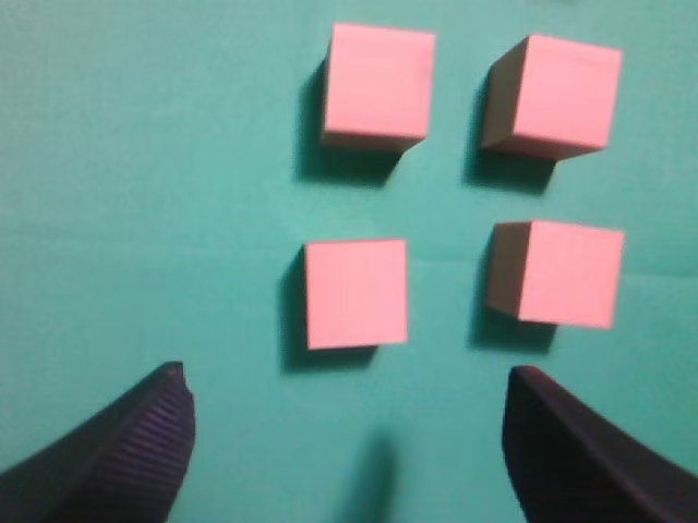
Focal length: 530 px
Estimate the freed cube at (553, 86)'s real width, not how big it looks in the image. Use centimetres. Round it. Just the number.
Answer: 4
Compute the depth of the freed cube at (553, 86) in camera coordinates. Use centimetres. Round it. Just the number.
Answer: 16
